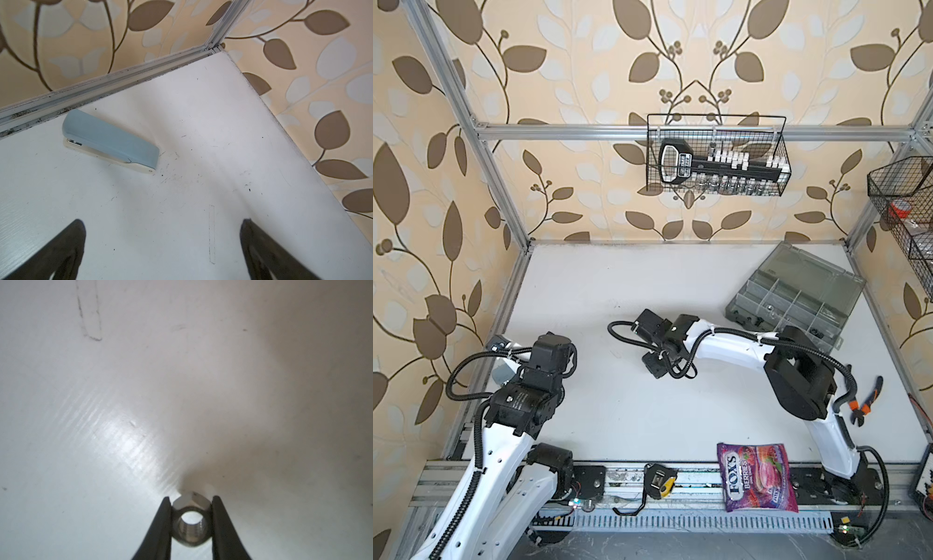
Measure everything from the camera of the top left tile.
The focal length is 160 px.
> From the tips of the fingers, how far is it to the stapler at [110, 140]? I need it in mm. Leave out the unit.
157
